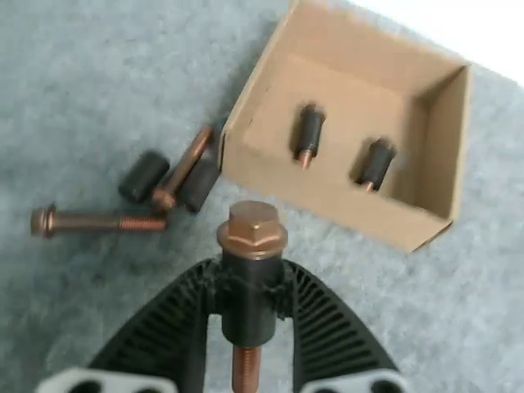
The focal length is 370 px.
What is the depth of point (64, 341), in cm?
19.3
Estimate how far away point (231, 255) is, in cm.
10.6
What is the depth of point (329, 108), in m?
0.313
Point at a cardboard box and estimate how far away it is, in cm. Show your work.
Location: (327, 192)
Endpoints: (249, 78), (462, 169)
Span in pixels = √((462 − 249)² + (169 − 78)²) = 232 px
True span ≈ 15.1 cm
Depth = focal length × true span / span in pixels = 370 × 15.1 / 232 = 24.1 cm
